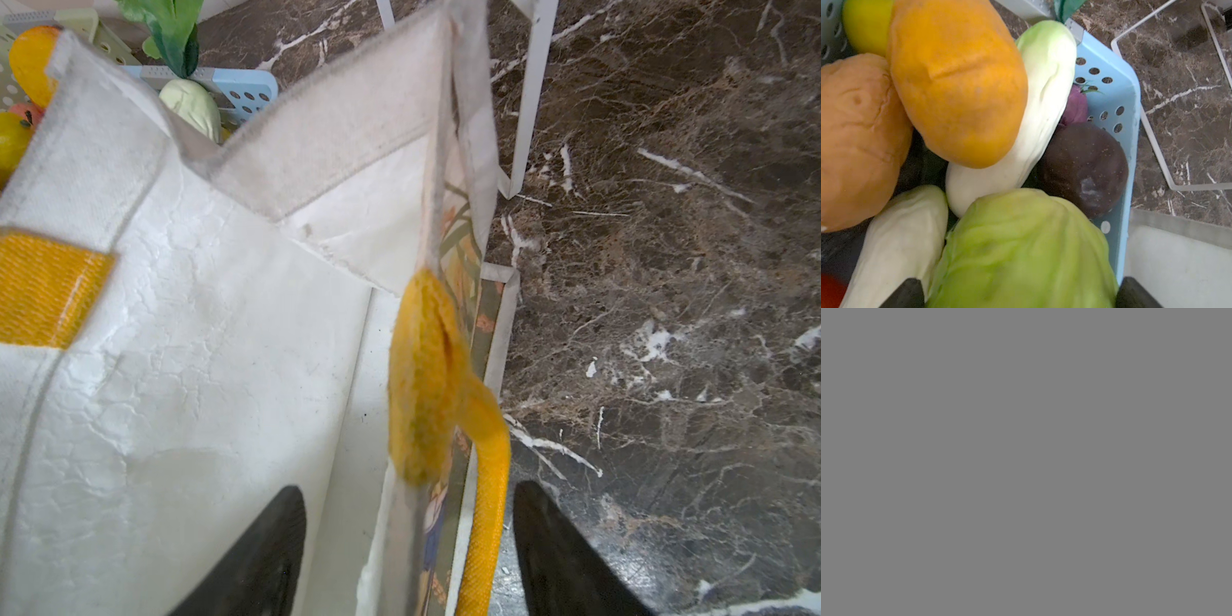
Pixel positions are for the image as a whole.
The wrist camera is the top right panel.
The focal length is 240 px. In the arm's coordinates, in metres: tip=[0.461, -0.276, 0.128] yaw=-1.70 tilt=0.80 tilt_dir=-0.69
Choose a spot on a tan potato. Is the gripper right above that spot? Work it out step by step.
Tan potato: at (830, 139)
Where the gripper would land: (1015, 295)
Offset right in the picture ~ -0.067 m
Offset up in the picture ~ 0.057 m
Picture right, in the arm's axes = (cos(yaw), sin(yaw)) = (cos(-1.70), sin(-1.70)) = (-0.129, -0.992)
Picture up, in the arm's axes = (-sin(yaw), cos(yaw)) = (0.992, -0.129)
Move = offset right * picture right + offset up * picture up = -0.067 * (-0.129, -0.992) + 0.057 * (0.992, -0.129) = (0.065, 0.059) m
Goal = tip + move = (0.461, -0.276) + (0.065, 0.059) = (0.526, -0.217) m
Length of the move = sqrt(0.065**2 + 0.059**2) = 0.088 m
Lined up (within 0.02 m)? 0.088 >= 0.02, so no
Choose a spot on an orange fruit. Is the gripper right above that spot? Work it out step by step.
Orange fruit: at (955, 63)
Where the gripper would land: (1015, 295)
Offset right in the picture ~ -0.028 m
Offset up in the picture ~ 0.079 m
Picture right, in the arm's axes = (cos(yaw), sin(yaw)) = (cos(-1.70), sin(-1.70)) = (-0.129, -0.992)
Picture up, in the arm's axes = (-sin(yaw), cos(yaw)) = (0.992, -0.129)
Move = offset right * picture right + offset up * picture up = -0.028 * (-0.129, -0.992) + 0.079 * (0.992, -0.129) = (0.082, 0.018) m
Goal = tip + move = (0.461, -0.276) + (0.082, 0.018) = (0.543, -0.258) m
Length of the move = sqrt(0.082**2 + 0.018**2) = 0.084 m
Lined up (within 0.02 m)? 0.084 >= 0.02, so no
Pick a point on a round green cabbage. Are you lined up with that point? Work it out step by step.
Round green cabbage: at (1019, 257)
Where the gripper would land: (1015, 295)
Offset right in the picture ~ -0.006 m
Offset up in the picture ~ 0.016 m
Picture right, in the arm's axes = (cos(yaw), sin(yaw)) = (cos(-1.70), sin(-1.70)) = (-0.129, -0.992)
Picture up, in the arm's axes = (-sin(yaw), cos(yaw)) = (0.992, -0.129)
Move = offset right * picture right + offset up * picture up = -0.006 * (-0.129, -0.992) + 0.016 * (0.992, -0.129) = (0.017, 0.004) m
Goal = tip + move = (0.461, -0.276) + (0.017, 0.004) = (0.478, -0.272) m
Length of the move = sqrt(0.017**2 + 0.004**2) = 0.017 m
Lined up (within 0.02 m)? 0.017 < 0.02, so yes
